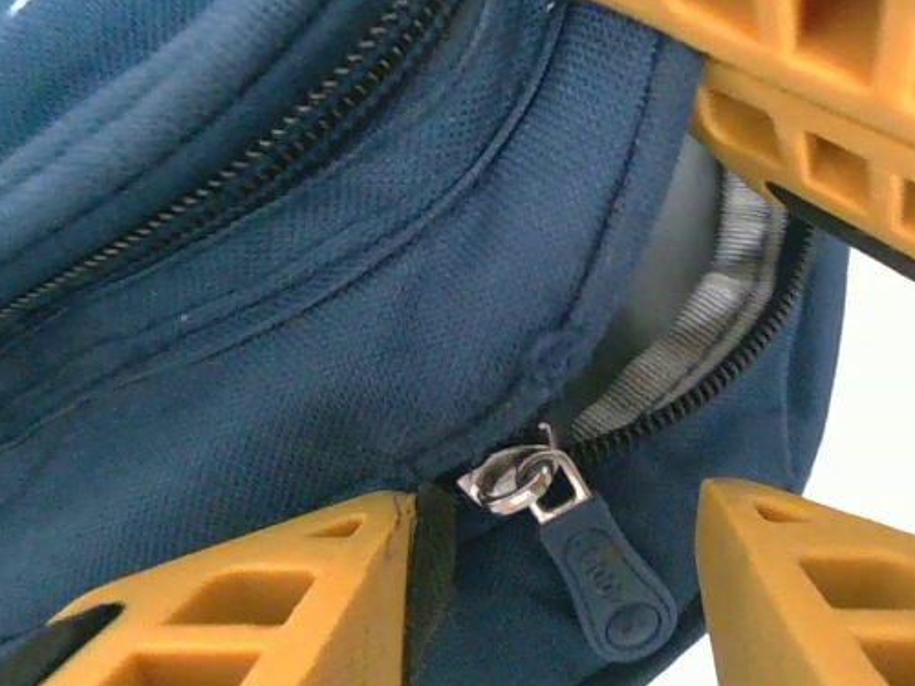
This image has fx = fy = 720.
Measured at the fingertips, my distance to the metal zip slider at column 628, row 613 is 1.9 cm.
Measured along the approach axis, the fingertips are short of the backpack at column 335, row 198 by 0.9 cm.
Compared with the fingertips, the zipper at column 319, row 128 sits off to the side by 2.7 cm left.
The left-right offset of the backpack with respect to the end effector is 2.6 cm left.
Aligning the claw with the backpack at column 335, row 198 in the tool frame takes 2.6 cm left and 4.2 cm up.
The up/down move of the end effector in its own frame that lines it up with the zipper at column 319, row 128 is 5.1 cm up.
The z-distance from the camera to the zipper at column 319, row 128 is 7.8 cm.
